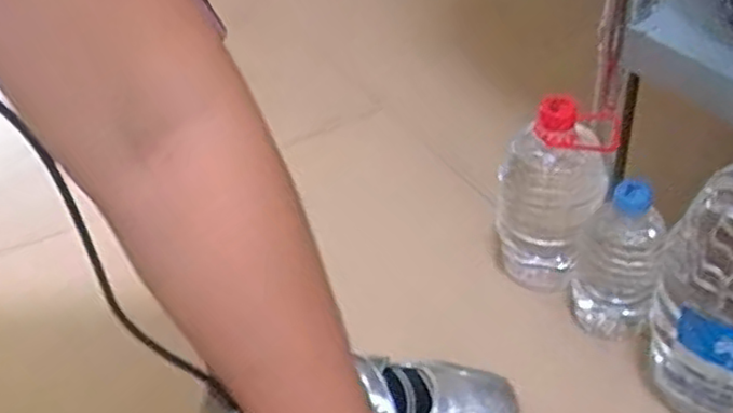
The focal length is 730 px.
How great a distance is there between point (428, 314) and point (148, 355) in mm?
294

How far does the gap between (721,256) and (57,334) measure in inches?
24.14

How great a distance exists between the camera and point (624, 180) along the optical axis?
626 millimetres

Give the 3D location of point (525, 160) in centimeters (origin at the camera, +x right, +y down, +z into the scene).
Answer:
(15.0, -4.4, 68.1)

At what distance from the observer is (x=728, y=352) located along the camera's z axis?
0.523 metres

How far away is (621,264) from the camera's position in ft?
2.160

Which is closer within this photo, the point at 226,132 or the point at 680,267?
the point at 226,132

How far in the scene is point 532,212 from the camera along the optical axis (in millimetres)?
699

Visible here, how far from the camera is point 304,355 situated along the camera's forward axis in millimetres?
330

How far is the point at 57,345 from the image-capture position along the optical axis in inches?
28.21

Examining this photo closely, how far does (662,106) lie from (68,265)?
0.593 m

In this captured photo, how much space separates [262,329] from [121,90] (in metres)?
0.116

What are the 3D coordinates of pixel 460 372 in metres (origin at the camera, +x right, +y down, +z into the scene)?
(0.079, 0.140, 0.608)

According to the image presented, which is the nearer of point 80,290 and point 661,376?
point 661,376

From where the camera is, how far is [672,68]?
61.4 centimetres

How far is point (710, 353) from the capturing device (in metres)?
0.533

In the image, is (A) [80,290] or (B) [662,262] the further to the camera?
(A) [80,290]

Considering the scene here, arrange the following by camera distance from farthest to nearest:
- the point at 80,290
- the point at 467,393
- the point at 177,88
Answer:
the point at 80,290, the point at 467,393, the point at 177,88

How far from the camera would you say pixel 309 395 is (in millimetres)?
335

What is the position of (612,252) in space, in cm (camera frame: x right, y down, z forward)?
(22.7, 4.3, 65.9)

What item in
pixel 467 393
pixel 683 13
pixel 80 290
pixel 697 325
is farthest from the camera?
pixel 80 290

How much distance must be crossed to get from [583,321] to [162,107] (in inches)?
20.73

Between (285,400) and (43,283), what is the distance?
51.3 centimetres
